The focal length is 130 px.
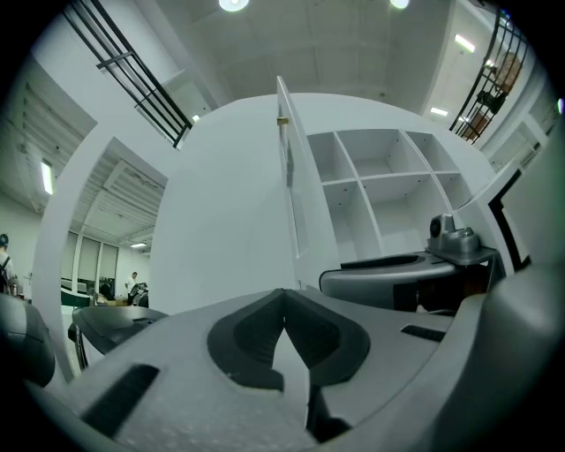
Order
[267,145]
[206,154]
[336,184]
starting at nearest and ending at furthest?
1. [336,184]
2. [267,145]
3. [206,154]

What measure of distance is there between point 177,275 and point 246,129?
4.688ft

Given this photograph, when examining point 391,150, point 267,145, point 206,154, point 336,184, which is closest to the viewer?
point 336,184

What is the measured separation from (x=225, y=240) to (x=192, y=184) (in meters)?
0.692

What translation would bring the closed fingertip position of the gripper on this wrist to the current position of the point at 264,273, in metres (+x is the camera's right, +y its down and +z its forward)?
(-0.103, 0.195, 0.541)

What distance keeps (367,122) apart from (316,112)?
1.579ft

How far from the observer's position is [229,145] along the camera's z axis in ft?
3.606

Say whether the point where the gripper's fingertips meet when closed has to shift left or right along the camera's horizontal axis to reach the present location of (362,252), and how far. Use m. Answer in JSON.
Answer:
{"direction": "right", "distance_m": 0.329}

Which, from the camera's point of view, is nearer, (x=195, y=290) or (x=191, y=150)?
(x=195, y=290)

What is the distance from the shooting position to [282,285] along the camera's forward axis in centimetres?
61.0

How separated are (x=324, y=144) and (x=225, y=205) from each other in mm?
713

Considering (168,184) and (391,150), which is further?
(168,184)

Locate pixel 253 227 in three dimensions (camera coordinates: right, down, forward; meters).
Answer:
(-0.168, 0.016, 0.750)

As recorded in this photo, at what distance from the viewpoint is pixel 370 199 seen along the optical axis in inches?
23.88

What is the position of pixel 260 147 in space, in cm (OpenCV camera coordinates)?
(-17.9, -61.9, 98.1)

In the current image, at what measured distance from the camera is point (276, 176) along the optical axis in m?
0.842

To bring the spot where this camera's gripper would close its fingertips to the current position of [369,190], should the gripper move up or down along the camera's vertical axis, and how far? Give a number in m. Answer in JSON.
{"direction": "up", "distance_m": 0.205}

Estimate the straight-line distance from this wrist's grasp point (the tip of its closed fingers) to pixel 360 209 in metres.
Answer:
0.479

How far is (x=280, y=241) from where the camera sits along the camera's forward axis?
27.14 inches

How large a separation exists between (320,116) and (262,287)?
1434 mm

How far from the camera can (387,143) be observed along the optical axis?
0.596 m

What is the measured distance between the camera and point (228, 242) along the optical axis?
754 mm

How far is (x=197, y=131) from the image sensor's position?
1466 millimetres

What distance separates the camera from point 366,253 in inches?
18.42

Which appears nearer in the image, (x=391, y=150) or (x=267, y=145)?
(x=391, y=150)

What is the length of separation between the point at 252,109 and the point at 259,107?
0.092 m

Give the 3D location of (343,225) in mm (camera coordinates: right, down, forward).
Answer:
(306, 6, 636)
